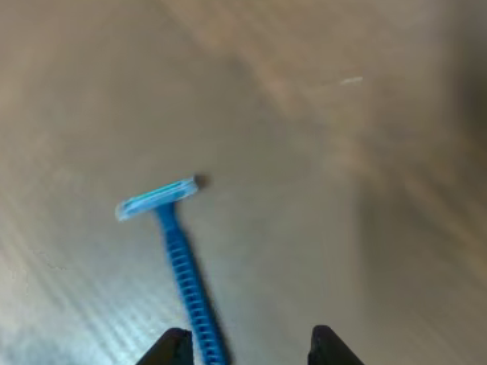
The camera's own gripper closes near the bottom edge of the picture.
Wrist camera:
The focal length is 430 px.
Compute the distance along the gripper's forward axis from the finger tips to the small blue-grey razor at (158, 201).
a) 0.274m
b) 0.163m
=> b
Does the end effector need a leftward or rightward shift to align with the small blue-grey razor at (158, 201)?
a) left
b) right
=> a
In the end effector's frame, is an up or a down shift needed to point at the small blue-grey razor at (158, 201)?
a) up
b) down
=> b
